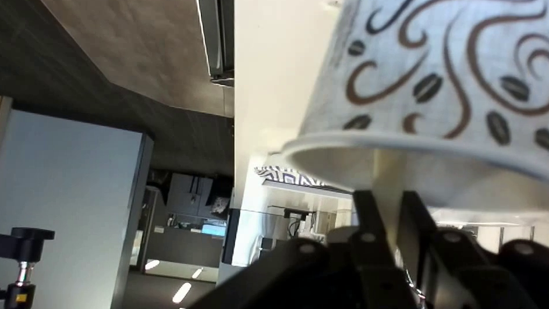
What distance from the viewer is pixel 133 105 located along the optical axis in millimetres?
4580

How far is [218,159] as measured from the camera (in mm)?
6761

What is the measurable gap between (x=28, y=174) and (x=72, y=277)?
1272 mm

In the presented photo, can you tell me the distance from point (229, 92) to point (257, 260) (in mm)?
3492

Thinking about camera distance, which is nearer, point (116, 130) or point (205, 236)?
point (116, 130)

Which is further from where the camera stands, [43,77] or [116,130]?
[116,130]

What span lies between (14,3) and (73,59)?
844 mm

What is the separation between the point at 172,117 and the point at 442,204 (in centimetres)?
476.1

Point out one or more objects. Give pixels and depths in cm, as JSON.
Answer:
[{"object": "spoon", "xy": [388, 164], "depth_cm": 16.5}]

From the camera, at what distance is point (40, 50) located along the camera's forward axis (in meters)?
3.398

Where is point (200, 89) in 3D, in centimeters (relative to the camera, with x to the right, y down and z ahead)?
(-61.4, -54.1, 368.7)

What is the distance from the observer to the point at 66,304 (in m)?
4.740

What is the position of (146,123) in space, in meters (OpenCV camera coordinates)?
(-1.527, -0.372, 5.298)

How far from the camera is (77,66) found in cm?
363.2

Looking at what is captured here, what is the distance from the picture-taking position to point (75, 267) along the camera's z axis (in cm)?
483.1

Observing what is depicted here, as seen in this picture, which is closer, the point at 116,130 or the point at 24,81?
the point at 24,81

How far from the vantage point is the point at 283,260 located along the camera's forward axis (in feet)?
0.369

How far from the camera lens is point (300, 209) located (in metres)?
2.514
